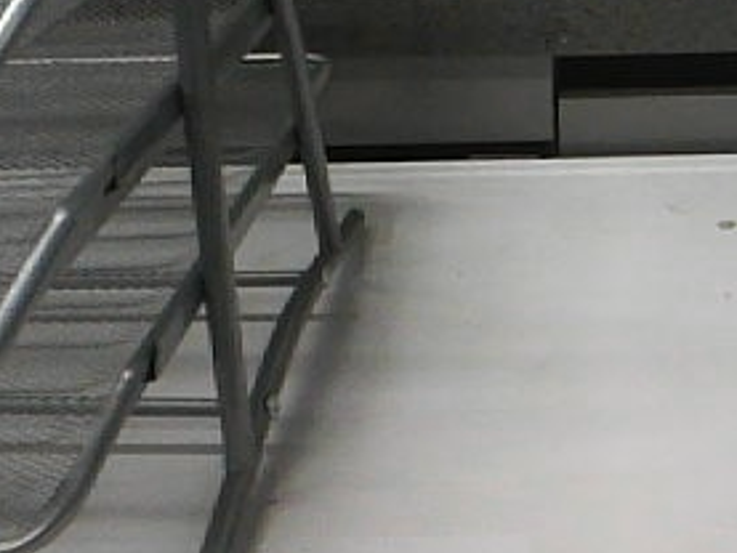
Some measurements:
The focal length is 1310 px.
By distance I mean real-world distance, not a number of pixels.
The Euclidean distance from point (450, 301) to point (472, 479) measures 132 mm.
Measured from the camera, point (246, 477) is 432 mm away.
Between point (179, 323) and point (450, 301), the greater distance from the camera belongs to point (450, 301).
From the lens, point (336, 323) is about 552 mm away.
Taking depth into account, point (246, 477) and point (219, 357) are 41 mm apart.
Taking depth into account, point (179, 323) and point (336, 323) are 153 mm apart.
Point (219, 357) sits 426 mm from the camera.
